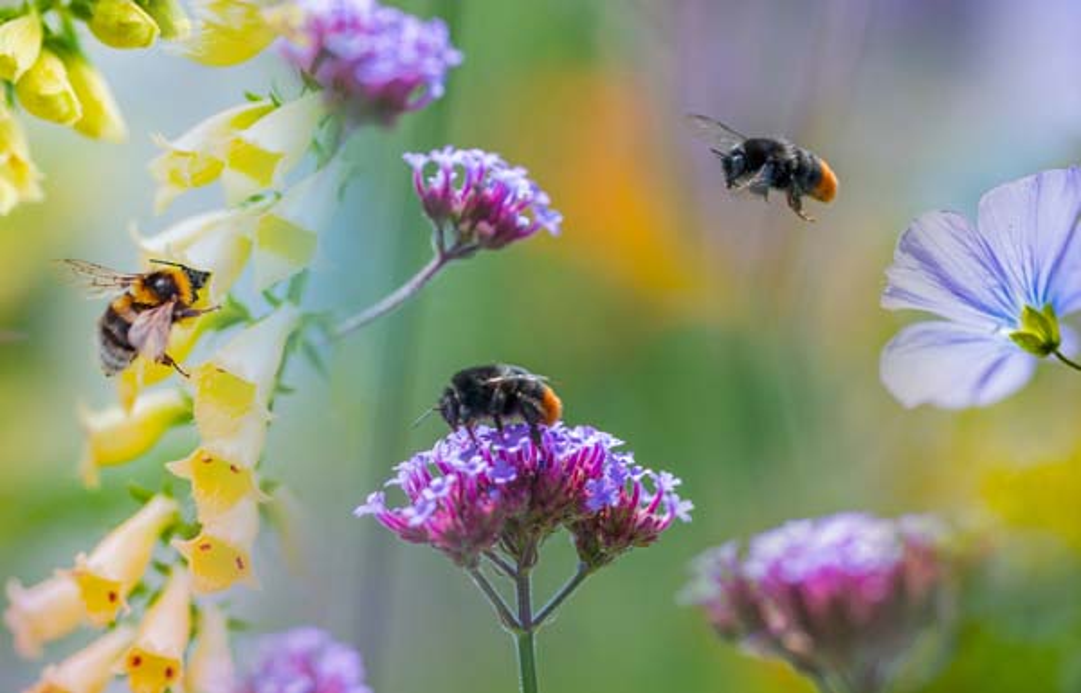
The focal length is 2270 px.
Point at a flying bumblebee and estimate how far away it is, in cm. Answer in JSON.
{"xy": [139, 310], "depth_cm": 28.4}
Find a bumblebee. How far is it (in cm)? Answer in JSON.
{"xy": [766, 164], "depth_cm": 30.4}
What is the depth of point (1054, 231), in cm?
26.9
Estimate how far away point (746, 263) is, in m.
0.405
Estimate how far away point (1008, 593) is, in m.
0.339
